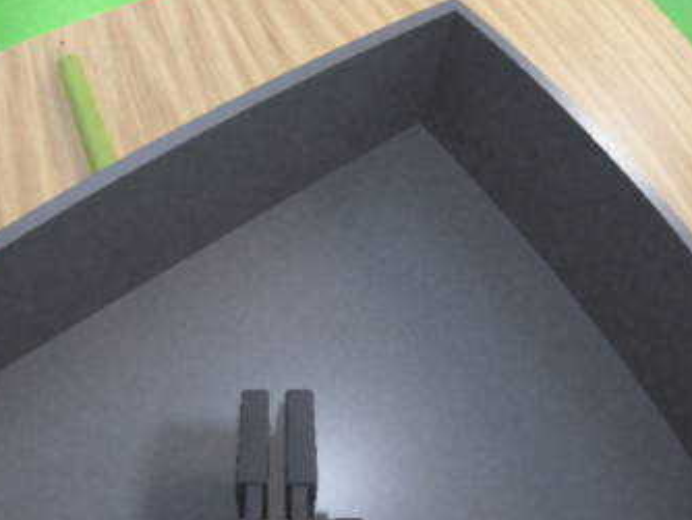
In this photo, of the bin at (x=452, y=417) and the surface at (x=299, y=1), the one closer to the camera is the bin at (x=452, y=417).
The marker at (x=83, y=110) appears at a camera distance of 190 mm.
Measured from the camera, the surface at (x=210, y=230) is 174 mm away.
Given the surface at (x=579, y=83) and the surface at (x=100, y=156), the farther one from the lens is the surface at (x=579, y=83).
